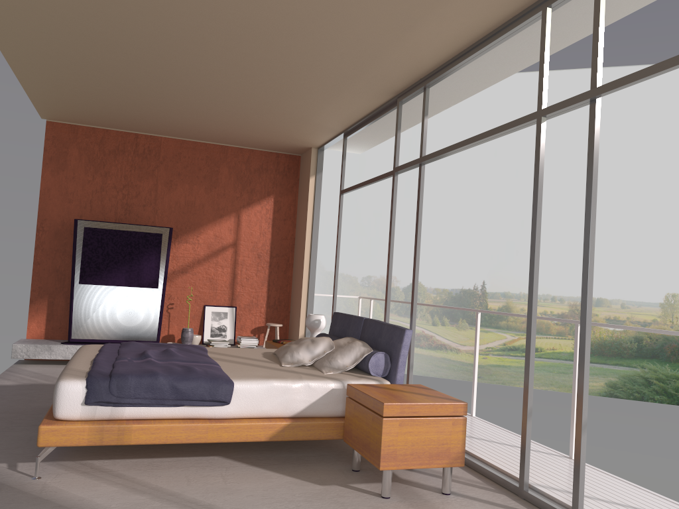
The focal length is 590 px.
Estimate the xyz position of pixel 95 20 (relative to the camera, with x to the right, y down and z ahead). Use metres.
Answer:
(-1.89, -1.82, 4.57)

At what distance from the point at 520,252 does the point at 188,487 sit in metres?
21.7

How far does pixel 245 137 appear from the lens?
316 inches

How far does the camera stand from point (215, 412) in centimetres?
380

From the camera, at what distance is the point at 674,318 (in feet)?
70.6

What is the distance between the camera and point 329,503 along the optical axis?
3.32 meters

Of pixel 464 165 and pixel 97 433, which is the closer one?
pixel 97 433

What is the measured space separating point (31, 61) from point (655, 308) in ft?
72.5

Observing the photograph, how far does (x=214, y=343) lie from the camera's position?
26.0 ft

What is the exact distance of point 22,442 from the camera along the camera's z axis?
4082mm

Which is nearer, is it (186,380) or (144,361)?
(186,380)

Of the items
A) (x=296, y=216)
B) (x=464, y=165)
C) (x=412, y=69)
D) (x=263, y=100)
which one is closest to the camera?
(x=412, y=69)

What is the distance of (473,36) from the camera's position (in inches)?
174

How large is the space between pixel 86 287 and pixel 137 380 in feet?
14.2

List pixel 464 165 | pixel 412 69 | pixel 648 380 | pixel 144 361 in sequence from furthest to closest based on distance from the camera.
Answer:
pixel 464 165 → pixel 648 380 → pixel 412 69 → pixel 144 361

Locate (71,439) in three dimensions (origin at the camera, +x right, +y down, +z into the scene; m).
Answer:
(-1.58, 1.09, 3.47)

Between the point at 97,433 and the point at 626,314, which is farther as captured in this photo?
the point at 626,314

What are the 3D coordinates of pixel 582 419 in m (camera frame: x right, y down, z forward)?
(1.33, 0.90, 3.23)

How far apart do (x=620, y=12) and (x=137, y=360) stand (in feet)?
13.4

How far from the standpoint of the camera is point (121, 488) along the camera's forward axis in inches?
132

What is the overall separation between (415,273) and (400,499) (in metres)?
2.25

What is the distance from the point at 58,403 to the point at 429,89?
3.94m

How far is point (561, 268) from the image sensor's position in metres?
23.0
